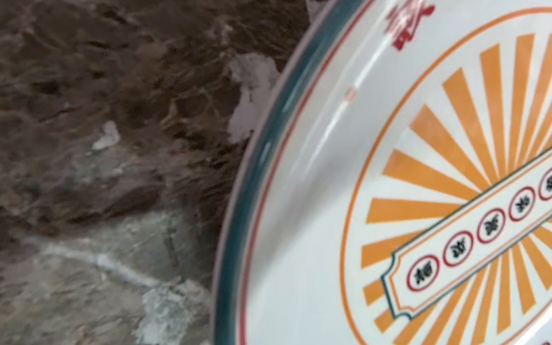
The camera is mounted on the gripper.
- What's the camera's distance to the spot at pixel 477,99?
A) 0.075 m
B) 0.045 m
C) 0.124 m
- C
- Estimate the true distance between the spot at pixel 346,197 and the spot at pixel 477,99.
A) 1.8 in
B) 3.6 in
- A
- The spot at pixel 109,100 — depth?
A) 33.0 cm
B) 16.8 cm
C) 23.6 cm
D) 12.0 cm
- D
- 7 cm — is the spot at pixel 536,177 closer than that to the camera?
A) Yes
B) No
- B
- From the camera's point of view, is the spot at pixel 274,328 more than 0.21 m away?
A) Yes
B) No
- B
